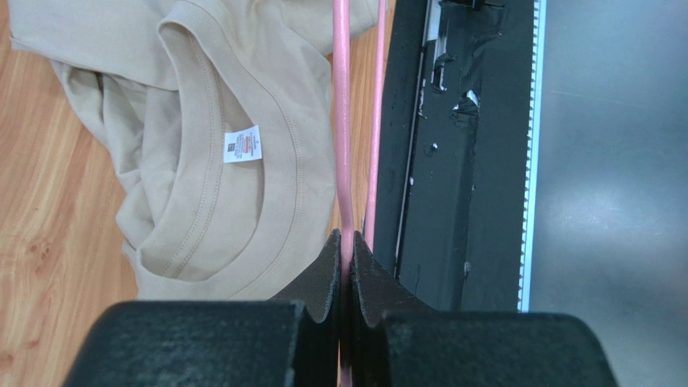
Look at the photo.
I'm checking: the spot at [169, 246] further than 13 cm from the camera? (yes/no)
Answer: Yes
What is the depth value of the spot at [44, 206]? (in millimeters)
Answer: Looks like 303 mm.
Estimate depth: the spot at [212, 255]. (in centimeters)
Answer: Depth: 24.2 cm.
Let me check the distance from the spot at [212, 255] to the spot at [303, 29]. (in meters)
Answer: Approximately 0.178 m.
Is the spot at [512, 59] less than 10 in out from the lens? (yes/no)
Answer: No
